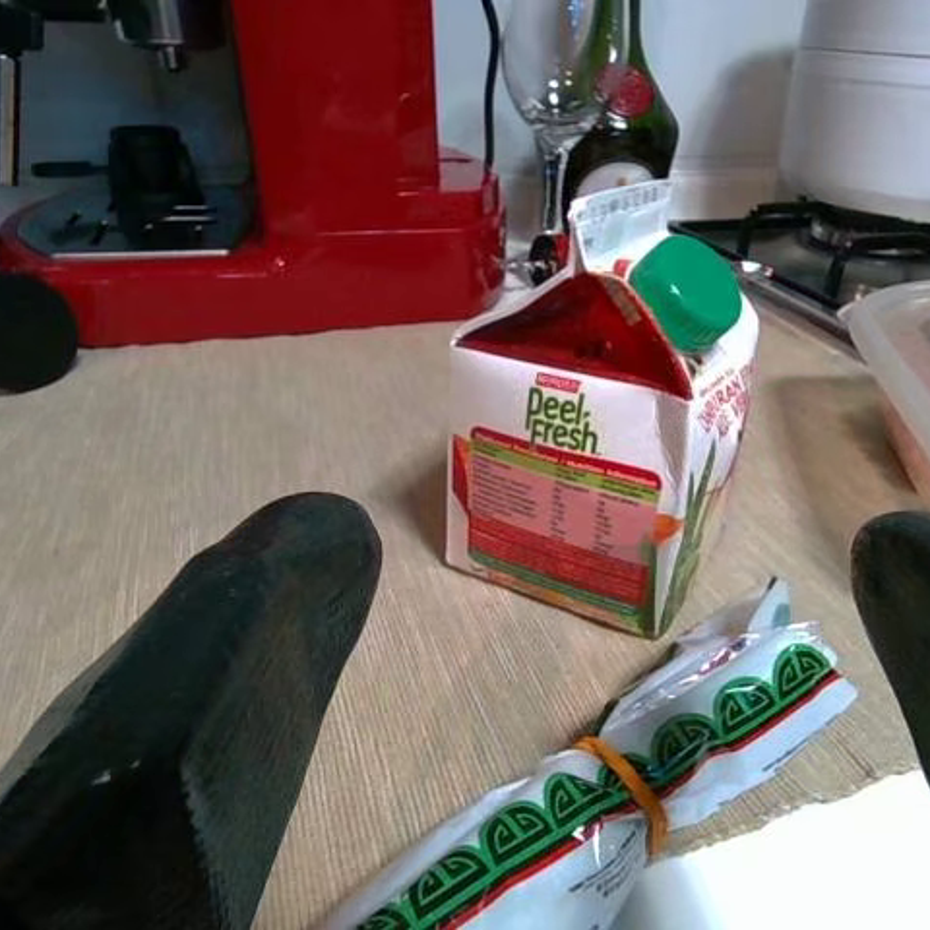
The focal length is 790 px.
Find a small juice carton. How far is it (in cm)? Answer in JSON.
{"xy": [593, 456], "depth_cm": 19.9}
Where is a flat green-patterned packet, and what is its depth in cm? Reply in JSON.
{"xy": [605, 806], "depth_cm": 14.3}
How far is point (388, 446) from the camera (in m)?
0.307
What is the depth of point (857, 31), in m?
0.493
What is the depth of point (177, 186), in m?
0.469
